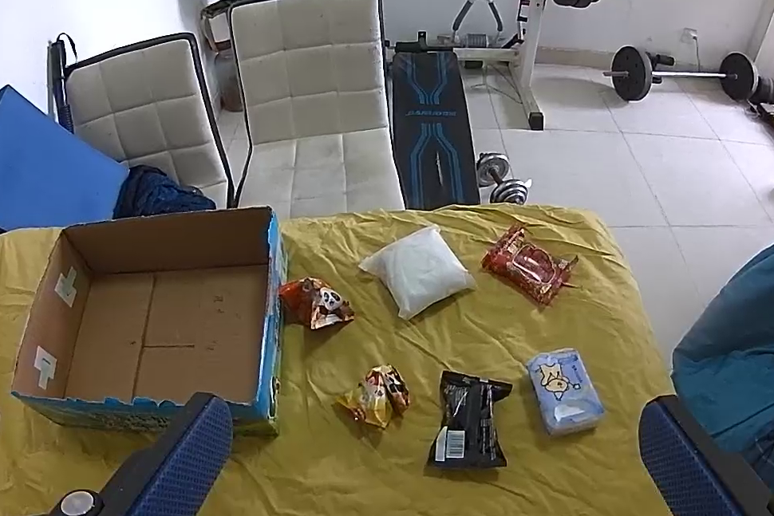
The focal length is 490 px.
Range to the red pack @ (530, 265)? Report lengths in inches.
Around 25.6 in.
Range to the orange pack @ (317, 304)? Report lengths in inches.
Around 22.9 in.
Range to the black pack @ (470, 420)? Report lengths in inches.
Around 20.5 in.
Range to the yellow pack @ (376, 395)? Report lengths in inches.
Around 20.4 in.
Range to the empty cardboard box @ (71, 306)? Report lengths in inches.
Around 22.2 in.
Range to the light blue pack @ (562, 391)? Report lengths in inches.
Around 20.7 in.
